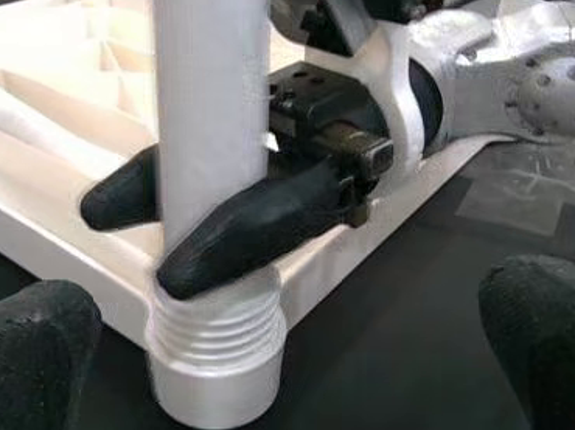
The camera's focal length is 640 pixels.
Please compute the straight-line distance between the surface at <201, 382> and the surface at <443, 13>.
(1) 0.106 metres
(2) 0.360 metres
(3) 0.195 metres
3
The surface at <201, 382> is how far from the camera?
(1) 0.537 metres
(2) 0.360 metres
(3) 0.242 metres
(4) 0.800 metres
3
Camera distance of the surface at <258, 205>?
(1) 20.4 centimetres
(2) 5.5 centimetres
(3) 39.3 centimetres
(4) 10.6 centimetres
1
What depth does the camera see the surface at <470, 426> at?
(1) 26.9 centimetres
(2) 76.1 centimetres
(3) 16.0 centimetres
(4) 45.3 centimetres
1
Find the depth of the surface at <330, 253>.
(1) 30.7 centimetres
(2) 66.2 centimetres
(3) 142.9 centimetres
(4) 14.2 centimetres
1
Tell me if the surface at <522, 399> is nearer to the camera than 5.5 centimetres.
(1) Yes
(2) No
2
